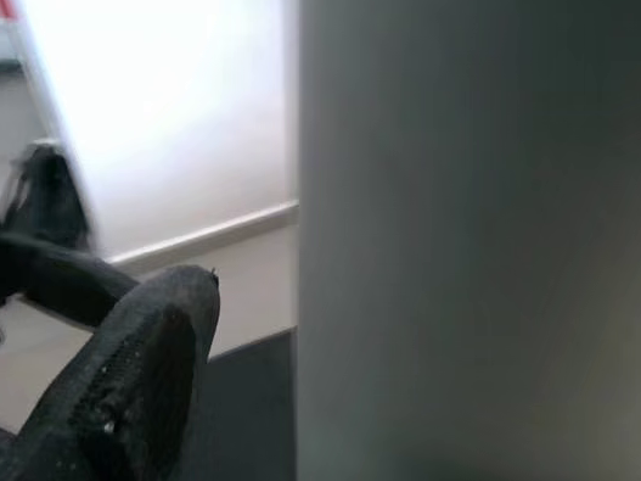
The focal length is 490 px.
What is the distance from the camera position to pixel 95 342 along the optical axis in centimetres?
7.4

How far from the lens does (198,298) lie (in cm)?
9.0

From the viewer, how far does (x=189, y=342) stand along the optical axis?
0.274 ft

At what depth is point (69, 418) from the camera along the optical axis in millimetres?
62

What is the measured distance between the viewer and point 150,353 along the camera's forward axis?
0.239 feet

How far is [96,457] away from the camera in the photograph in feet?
0.207

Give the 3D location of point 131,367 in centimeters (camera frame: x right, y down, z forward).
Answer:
(-2.6, 1.8, 6.9)

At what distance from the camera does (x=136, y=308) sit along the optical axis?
80 mm

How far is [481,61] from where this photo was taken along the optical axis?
2.69 inches

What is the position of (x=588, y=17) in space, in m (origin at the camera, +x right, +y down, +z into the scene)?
(0.035, -0.029, 0.065)

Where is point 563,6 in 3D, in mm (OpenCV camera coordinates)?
(32, -30, 65)

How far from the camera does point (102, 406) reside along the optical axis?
63mm
